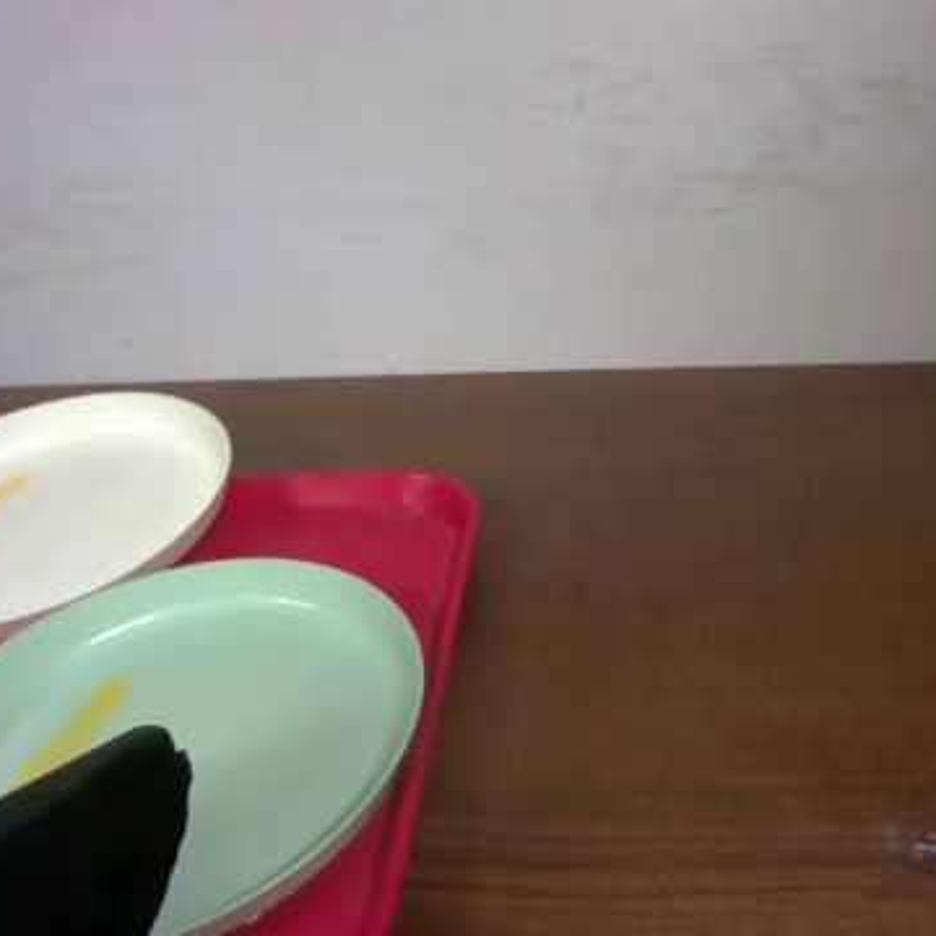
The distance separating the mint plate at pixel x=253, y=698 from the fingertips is twenty-eight centimetres.
